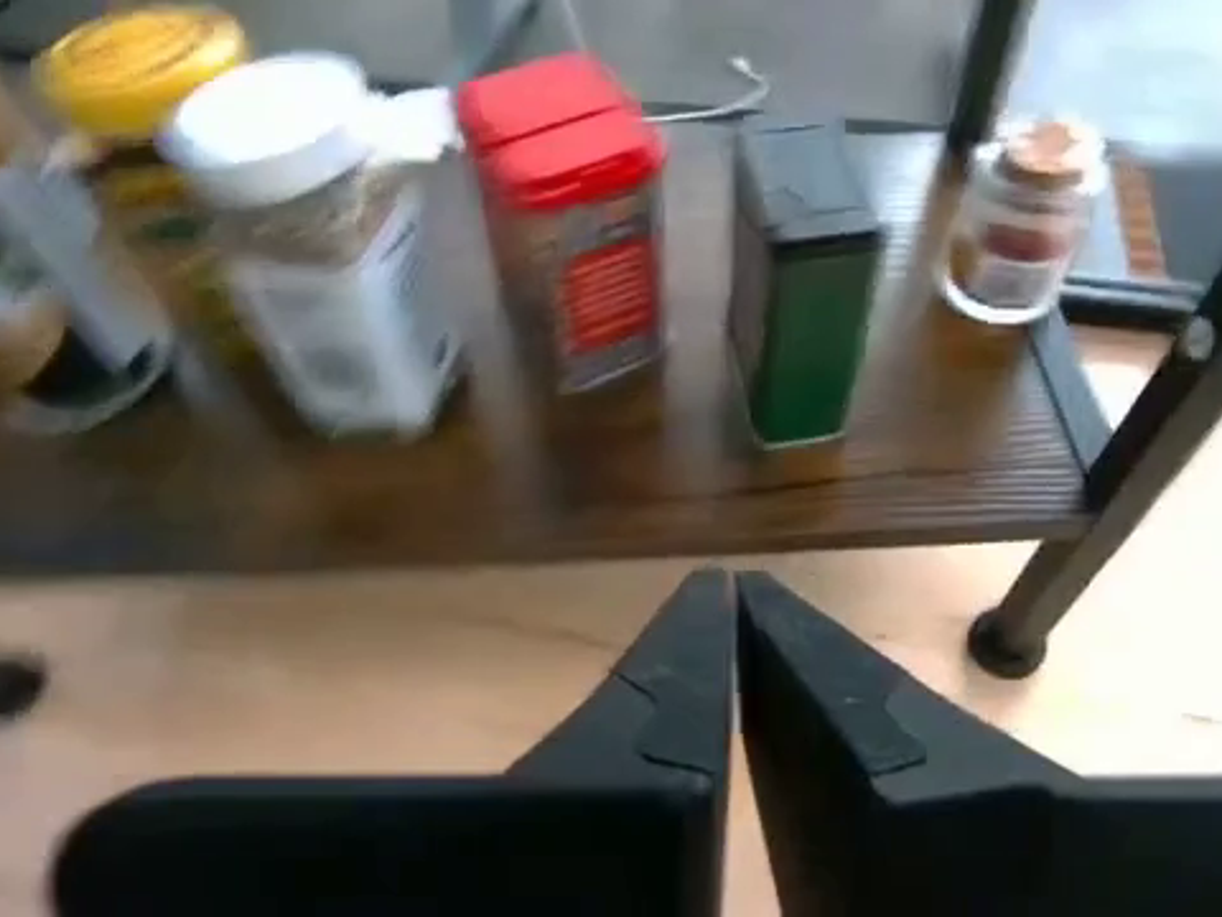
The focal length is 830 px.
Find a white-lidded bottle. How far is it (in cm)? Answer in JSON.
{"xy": [311, 230], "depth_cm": 20.2}
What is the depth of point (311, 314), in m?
0.222
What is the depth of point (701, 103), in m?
2.031
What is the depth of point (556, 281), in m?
0.244
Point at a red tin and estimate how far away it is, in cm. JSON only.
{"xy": [568, 217], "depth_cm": 22.8}
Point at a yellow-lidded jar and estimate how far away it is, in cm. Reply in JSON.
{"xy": [128, 75], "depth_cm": 20.2}
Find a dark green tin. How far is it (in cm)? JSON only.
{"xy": [808, 291], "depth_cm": 21.9}
